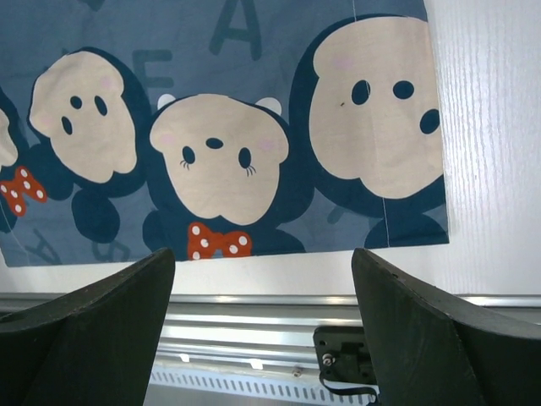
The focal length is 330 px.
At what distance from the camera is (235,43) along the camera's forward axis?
274mm

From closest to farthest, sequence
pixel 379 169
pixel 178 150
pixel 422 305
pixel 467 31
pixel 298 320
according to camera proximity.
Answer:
pixel 422 305 < pixel 467 31 < pixel 379 169 < pixel 178 150 < pixel 298 320

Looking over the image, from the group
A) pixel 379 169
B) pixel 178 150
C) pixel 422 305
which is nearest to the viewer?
pixel 422 305

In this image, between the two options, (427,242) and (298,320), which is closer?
(427,242)

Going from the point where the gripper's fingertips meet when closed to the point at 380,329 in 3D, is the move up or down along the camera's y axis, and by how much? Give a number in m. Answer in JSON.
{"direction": "down", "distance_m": 0.022}

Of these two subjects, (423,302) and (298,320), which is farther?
(298,320)

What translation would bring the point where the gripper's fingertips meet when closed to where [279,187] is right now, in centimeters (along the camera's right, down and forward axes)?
(1.2, -3.7, 16.2)

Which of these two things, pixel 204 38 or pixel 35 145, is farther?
pixel 35 145

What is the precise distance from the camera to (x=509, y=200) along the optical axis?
0.26 meters

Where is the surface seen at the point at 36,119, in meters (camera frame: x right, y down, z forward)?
(-0.262, -0.096, 0.367)

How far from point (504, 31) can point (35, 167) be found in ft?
1.58

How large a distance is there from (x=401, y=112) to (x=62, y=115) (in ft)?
1.12

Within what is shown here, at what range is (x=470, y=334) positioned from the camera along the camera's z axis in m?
0.06

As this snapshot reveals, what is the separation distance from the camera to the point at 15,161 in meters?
0.40

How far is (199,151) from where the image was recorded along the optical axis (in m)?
0.32

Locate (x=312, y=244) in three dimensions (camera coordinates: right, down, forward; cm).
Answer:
(4.1, 3.8, 32.3)

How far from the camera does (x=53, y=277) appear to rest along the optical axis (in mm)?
469

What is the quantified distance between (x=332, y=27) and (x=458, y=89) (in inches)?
4.09

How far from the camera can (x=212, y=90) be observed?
29.5 centimetres

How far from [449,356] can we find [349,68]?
0.23 metres

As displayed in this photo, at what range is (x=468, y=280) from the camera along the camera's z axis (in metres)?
0.29

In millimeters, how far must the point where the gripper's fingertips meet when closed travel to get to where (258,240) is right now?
191

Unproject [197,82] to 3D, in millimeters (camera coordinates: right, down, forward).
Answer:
(-65, -111, 296)

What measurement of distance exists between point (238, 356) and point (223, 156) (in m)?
0.25

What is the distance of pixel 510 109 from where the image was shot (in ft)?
0.77

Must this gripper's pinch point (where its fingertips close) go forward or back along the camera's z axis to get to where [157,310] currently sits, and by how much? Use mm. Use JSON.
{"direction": "back", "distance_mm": 24}

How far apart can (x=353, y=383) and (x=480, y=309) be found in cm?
32.7
